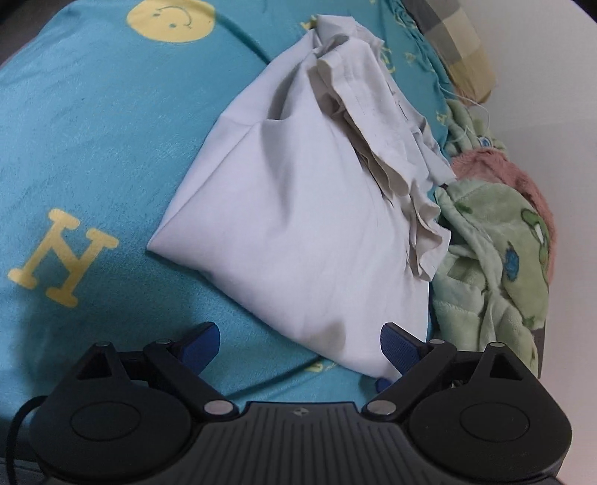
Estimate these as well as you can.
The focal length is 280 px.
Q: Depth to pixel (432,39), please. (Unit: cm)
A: About 63.6 cm
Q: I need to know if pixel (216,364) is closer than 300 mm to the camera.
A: Yes
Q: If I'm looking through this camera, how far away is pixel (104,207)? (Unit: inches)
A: About 4.5 in
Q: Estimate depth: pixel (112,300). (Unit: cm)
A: About 11.6 cm
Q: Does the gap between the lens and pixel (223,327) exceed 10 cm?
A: Yes
